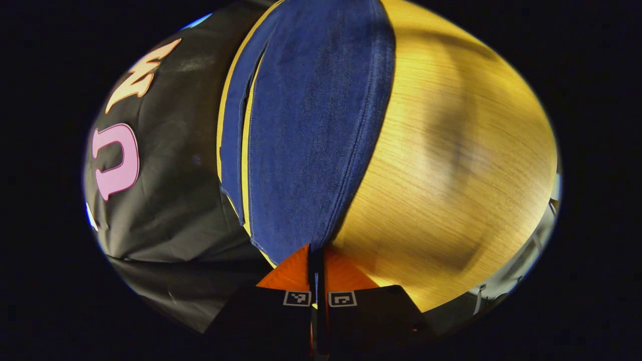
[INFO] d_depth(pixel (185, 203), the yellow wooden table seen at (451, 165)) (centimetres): 55.7
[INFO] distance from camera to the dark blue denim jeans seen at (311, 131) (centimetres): 12.0
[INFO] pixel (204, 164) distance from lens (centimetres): 64.8
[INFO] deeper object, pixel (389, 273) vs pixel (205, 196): pixel (205, 196)
